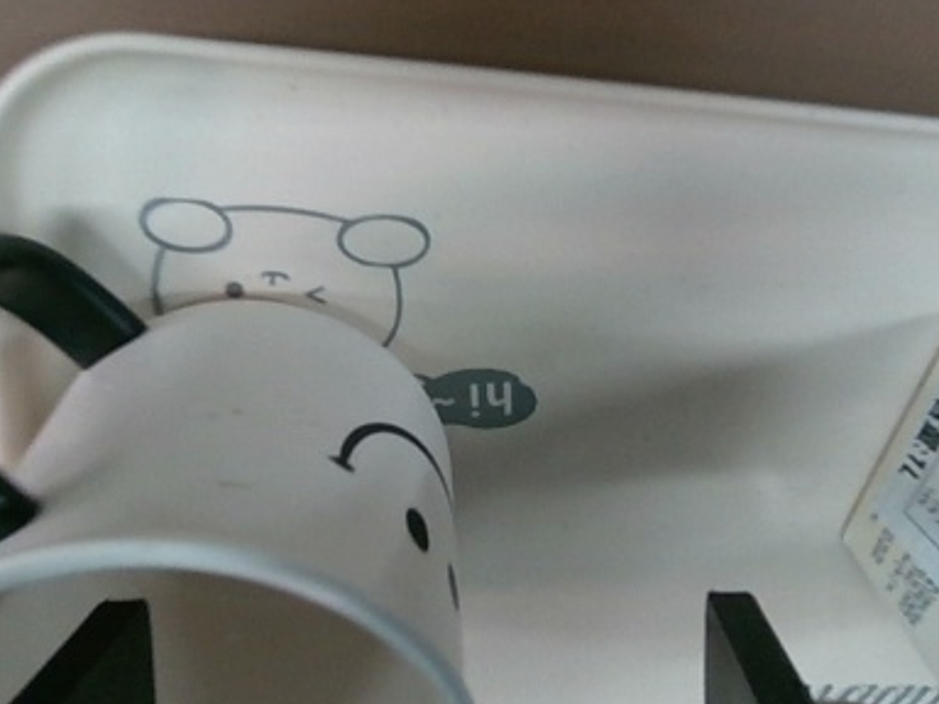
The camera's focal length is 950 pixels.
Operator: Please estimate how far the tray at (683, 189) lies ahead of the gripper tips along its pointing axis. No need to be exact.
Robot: Roughly 48 millimetres.
